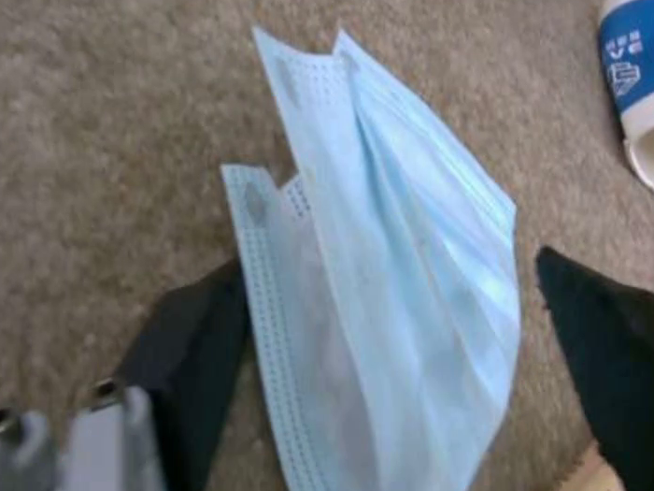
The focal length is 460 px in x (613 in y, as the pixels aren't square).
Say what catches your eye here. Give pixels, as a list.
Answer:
- blue mask [389, 316]

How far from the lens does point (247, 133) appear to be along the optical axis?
16.1 cm

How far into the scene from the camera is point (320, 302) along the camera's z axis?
0.135 m

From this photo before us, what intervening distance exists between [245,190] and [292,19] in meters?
0.073

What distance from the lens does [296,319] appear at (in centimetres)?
13.0

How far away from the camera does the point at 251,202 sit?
140 mm

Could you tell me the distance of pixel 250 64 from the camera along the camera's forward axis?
0.564 ft

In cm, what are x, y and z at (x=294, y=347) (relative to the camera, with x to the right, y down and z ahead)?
(-0.9, 2.1, 12.5)

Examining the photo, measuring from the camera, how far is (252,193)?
0.141 meters

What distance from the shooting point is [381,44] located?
0.663 ft

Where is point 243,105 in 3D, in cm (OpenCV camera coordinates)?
(-2.9, -3.7, 16.5)

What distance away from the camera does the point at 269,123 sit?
16.7cm
